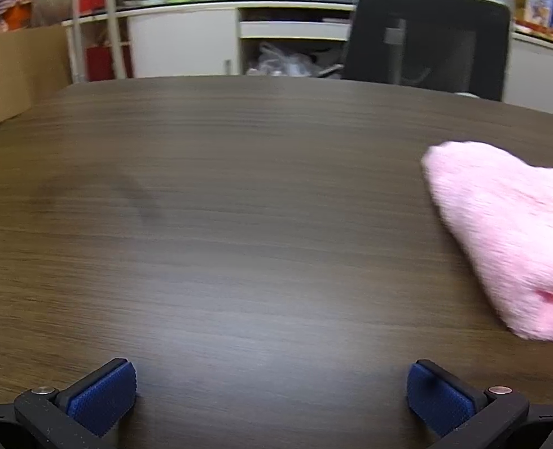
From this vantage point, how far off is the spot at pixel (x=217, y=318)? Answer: approx. 17.7 cm
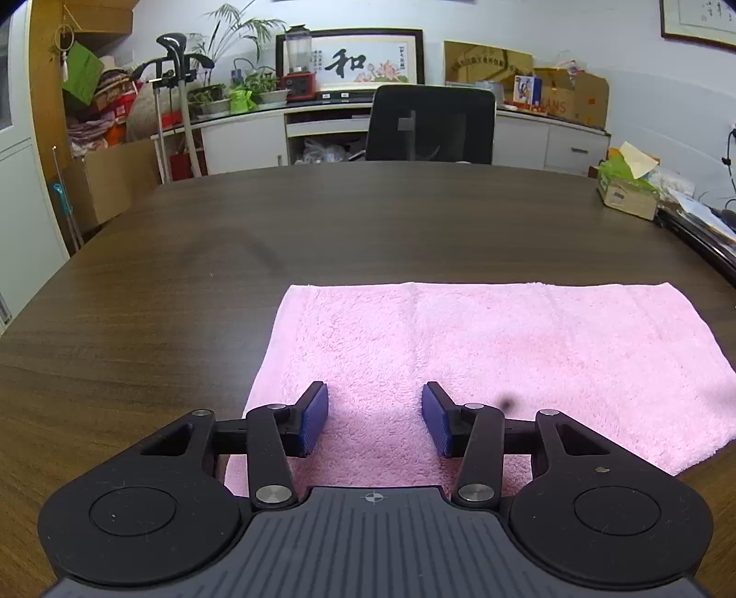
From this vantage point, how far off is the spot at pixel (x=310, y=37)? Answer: approx. 134.7 cm
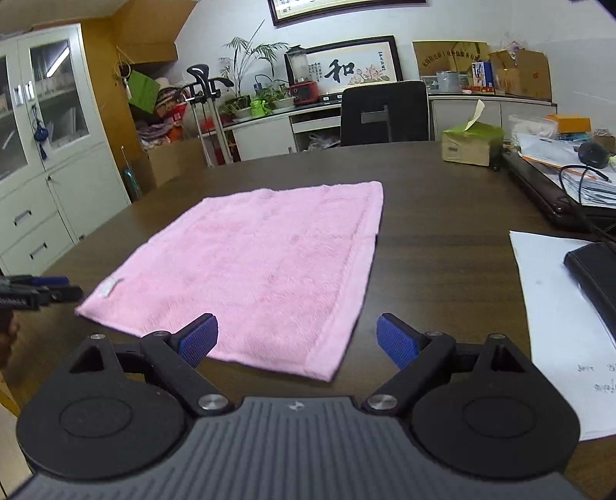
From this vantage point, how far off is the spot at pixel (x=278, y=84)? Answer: approx. 195.7 cm
